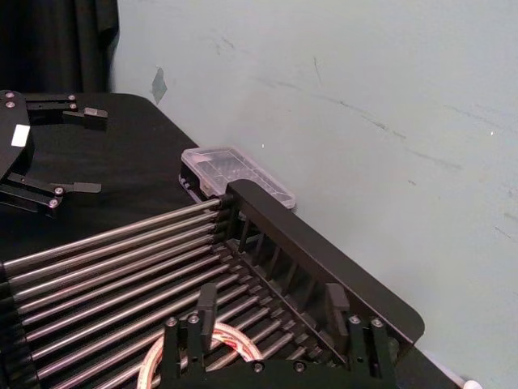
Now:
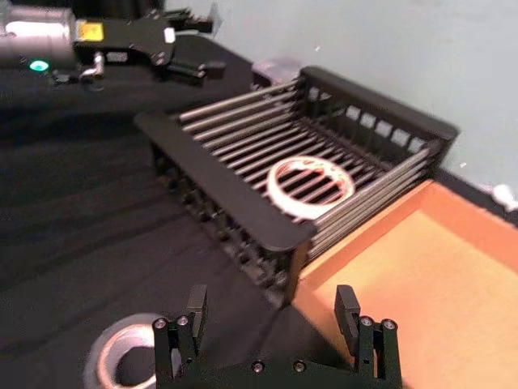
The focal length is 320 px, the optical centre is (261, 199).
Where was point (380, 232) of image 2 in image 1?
out of view
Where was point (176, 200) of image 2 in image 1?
out of view
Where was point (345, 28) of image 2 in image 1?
[293, 133]
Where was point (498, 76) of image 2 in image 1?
[472, 243]
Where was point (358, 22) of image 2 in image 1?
[309, 130]
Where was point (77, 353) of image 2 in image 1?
out of view
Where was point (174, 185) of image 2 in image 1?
out of view
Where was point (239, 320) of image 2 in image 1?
out of view
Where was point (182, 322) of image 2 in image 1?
on the gripper
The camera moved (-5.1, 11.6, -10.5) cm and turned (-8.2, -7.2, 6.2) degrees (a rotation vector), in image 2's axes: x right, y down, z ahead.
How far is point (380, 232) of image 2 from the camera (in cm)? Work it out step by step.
Match in image 1: out of view, so can't triangulate
Depth by eye ≈ 31.5 cm
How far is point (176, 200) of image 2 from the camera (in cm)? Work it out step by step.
Match in image 1: out of view, so can't triangulate
Depth by eye ≈ 35.2 cm
